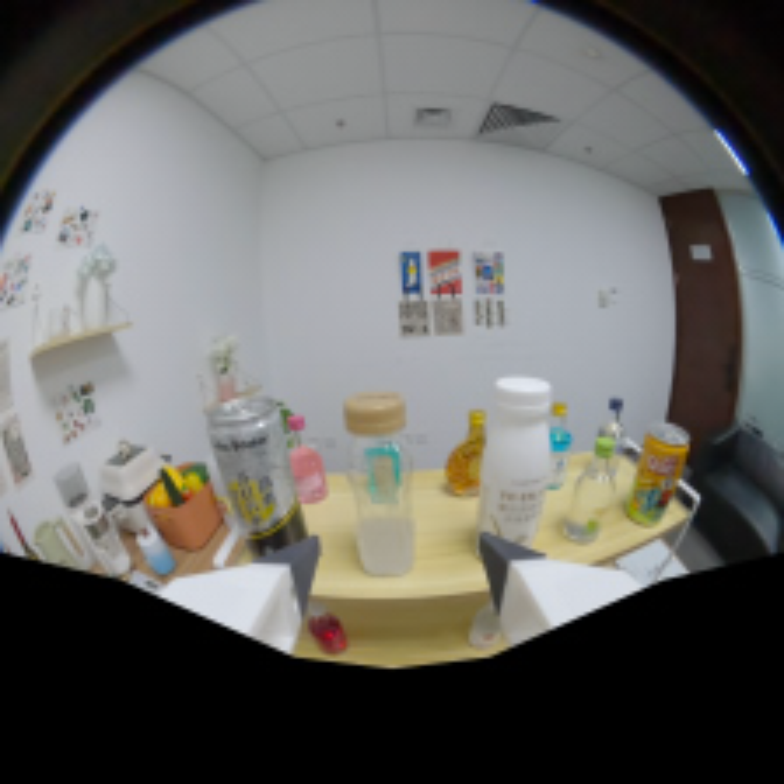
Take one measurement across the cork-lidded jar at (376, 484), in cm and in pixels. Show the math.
True size ≈ 3.9 cm
Endpoints: (352, 486), (411, 482)
Size in the image = √((411 − 352)² + (486 − 482)²) = 59 px
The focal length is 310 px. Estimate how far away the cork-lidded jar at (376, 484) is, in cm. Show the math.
Depth = focal length × true size ÷ size in the image = 310 × 3.9 ÷ 59 = 20.5 cm
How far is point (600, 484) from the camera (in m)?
0.20
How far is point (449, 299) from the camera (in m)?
1.90
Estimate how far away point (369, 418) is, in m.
0.18
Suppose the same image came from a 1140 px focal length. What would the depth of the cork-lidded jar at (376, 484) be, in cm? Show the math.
Depth = focal length × true size ÷ size in the image = 1140 × 3.9 ÷ 59 = 75.4 cm
